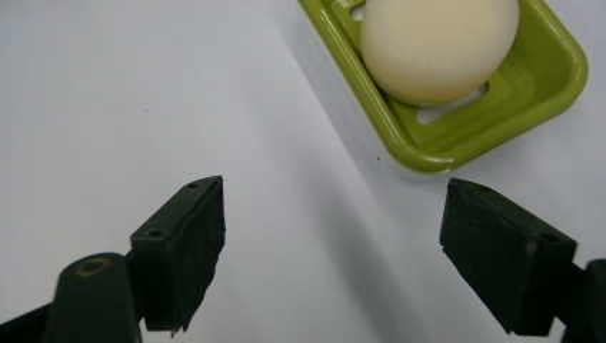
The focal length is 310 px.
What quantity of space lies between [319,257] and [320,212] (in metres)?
0.023

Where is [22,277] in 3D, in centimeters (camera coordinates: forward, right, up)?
(17.5, -15.9, -6.0)

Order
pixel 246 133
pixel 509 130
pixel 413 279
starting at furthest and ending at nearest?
pixel 246 133, pixel 413 279, pixel 509 130

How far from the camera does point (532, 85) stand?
5.95 inches

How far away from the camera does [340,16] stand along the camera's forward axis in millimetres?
174

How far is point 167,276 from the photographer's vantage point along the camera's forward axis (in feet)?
0.210

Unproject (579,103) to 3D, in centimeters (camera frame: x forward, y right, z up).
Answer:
(16.1, 14.4, 3.5)

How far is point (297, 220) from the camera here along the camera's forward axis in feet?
0.539

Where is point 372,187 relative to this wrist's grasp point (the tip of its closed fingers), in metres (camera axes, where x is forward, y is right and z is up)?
(0.051, 0.028, -0.002)

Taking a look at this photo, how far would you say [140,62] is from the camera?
19.1cm

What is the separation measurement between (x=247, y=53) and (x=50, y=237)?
0.156 metres

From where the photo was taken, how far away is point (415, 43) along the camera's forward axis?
13.0 cm

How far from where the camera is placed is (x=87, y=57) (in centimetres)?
19.6

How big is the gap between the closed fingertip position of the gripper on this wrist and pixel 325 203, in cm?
5.3

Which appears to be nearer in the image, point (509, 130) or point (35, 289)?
point (509, 130)

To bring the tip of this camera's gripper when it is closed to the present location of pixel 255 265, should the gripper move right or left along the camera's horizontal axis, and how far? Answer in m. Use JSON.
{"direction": "left", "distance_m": 0.034}

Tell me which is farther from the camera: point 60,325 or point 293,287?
point 293,287

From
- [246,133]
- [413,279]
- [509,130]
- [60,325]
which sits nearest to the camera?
[60,325]

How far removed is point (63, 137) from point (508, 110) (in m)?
0.249

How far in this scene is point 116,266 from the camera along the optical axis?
0.205ft

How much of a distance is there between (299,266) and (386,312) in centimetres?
4.8

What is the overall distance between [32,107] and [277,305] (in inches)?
7.64

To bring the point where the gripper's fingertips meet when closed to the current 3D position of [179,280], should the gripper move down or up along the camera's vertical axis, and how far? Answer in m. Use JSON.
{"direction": "down", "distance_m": 0.017}

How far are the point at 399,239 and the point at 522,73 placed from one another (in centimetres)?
10.3

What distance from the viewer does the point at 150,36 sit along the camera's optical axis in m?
0.193

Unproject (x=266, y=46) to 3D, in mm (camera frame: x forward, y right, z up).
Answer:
(184, -21, 74)

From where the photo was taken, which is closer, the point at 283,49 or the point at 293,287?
the point at 293,287
